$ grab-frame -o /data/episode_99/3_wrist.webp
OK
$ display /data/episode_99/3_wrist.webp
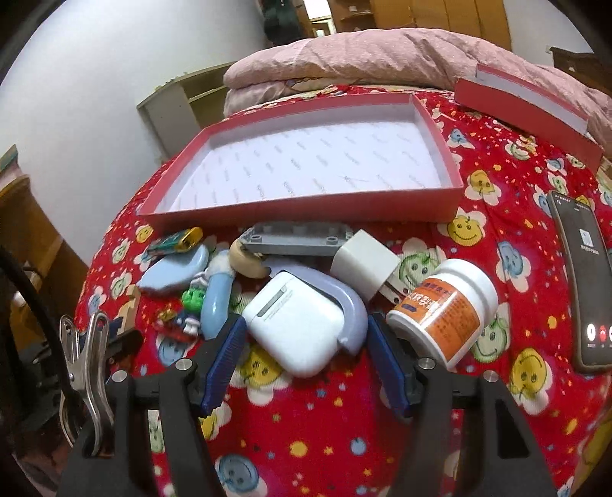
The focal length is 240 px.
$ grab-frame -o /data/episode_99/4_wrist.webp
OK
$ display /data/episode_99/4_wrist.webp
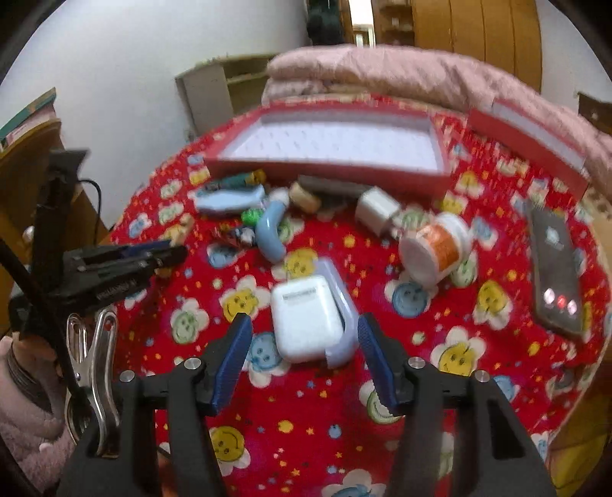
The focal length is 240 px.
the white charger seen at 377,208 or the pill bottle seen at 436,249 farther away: The white charger.
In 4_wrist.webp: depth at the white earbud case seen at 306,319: 139 mm.
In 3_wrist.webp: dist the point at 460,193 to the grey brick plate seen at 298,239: 103 mm.
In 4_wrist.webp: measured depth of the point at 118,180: 978 mm.
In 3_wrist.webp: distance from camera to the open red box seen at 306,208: 149 mm.
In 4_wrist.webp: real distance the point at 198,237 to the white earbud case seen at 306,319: 150 mm.
